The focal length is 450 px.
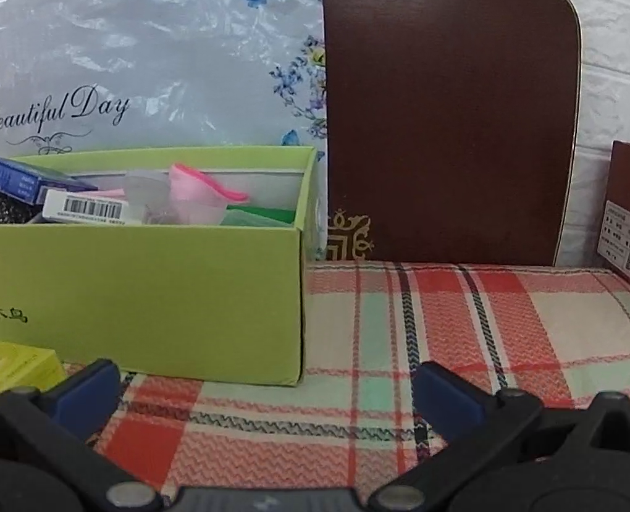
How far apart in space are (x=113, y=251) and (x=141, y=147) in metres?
0.177

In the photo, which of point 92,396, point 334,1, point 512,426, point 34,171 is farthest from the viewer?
point 334,1

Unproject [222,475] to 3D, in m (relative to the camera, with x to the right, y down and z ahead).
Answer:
(-0.038, 0.096, 0.181)

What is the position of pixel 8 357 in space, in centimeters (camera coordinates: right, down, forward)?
(-15.3, 5.2, 19.0)

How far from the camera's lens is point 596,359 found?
0.243 m

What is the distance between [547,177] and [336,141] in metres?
0.182

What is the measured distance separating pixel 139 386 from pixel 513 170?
31.7 centimetres

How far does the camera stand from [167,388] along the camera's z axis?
8.99 inches

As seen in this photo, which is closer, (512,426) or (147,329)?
(512,426)

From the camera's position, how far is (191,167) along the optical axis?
0.342 m

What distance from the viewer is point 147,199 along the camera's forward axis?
26.3cm

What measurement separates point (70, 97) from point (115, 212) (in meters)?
0.156

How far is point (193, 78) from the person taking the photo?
0.326 metres

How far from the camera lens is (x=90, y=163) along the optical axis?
1.120 ft

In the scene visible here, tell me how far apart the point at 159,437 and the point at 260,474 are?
0.052m

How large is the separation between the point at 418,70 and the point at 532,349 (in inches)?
8.43

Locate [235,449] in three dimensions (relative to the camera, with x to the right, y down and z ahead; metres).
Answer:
(-0.035, 0.089, 0.195)

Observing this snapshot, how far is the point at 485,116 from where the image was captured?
13.13 inches

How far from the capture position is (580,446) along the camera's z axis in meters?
0.067

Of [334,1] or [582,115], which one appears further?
[582,115]

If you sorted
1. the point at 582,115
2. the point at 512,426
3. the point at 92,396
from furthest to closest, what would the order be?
the point at 582,115 → the point at 92,396 → the point at 512,426

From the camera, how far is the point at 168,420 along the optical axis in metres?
0.208

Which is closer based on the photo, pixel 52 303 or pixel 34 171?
pixel 52 303
